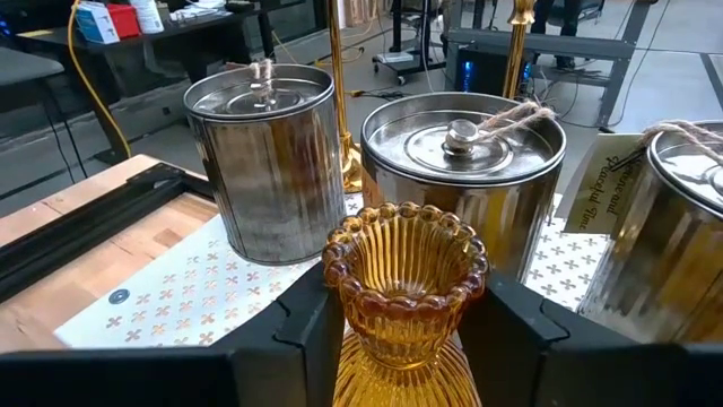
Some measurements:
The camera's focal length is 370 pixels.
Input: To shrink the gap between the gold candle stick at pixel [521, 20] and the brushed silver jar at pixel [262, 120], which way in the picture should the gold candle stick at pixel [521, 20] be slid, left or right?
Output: left
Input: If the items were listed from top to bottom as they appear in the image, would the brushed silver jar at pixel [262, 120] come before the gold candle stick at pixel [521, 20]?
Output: no
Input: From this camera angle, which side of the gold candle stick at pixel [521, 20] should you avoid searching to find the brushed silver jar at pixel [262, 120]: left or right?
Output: right
